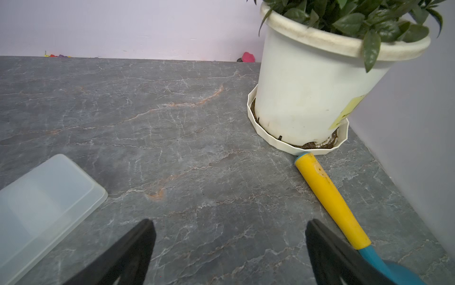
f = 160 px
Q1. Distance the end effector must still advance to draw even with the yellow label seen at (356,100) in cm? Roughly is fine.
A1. 11

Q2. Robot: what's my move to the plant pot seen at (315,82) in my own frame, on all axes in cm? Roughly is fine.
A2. right: 9; up: 6; forward: 11

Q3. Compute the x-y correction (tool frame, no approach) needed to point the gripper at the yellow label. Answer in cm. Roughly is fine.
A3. right: 14; up: 5

